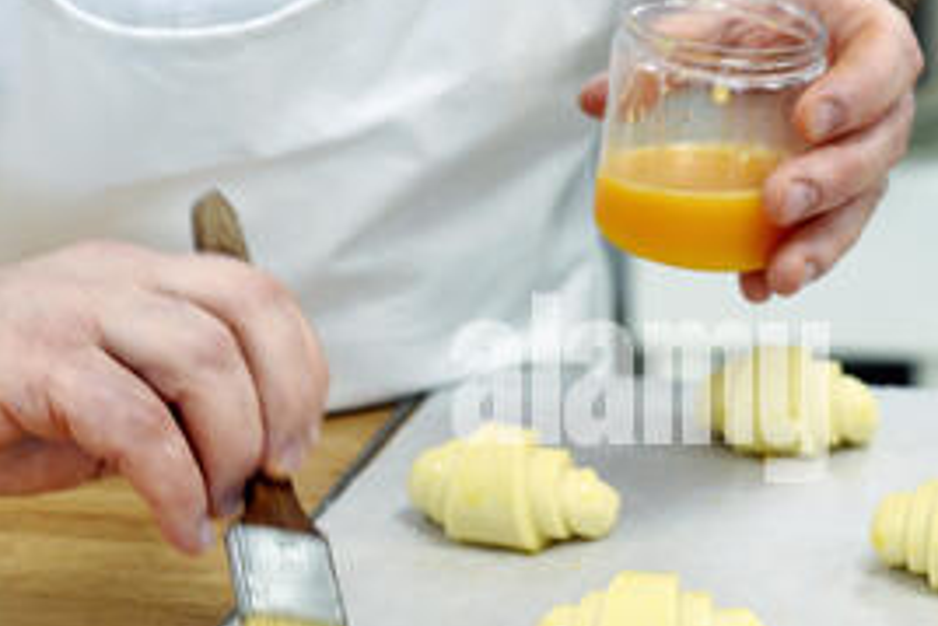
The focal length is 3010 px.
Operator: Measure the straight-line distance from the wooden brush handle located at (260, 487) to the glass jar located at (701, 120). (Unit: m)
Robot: 0.226 metres
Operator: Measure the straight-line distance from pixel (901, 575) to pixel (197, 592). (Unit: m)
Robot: 0.269 metres
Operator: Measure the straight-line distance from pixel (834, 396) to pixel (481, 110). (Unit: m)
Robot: 0.196 metres
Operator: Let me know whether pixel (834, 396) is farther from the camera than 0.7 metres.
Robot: yes
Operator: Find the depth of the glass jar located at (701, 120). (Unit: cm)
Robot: 113.0 centimetres
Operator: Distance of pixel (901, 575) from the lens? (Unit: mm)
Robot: 1153 millimetres
